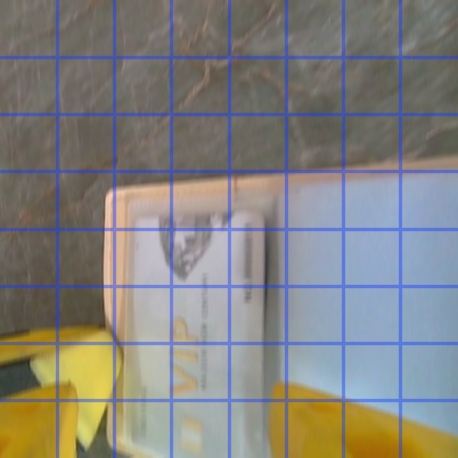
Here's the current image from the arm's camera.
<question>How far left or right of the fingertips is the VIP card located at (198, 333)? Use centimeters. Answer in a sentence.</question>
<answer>Centering the tool tip on the VIP card located at (198, 333) calls for a sideways translation of 0.8cm to the right.</answer>
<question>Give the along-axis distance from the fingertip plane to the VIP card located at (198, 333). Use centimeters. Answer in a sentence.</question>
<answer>Along the gripper's pointing direction, the VIP card located at (198, 333) lies ahead of the fingertips by 5.3cm.</answer>
